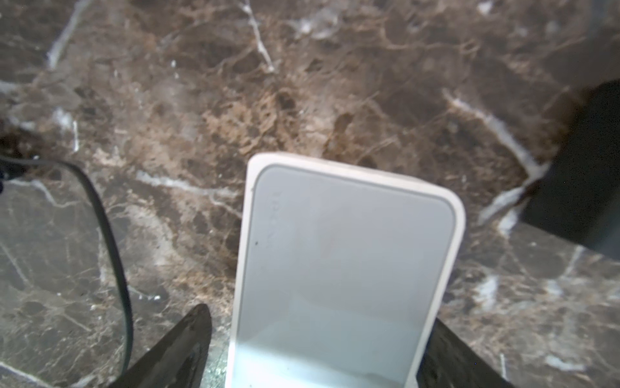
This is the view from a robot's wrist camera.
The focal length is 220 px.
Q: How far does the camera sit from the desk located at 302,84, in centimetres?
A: I'd estimate 8.4 cm.
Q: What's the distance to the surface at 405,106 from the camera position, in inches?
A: 3.2 in from the camera.
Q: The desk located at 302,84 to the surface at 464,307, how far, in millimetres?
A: Approximately 111 mm.
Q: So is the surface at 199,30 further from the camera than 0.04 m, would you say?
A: yes
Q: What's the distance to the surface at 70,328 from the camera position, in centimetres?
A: 12.2 cm or so.
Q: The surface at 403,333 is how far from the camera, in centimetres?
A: The surface at 403,333 sits about 7.6 cm away.
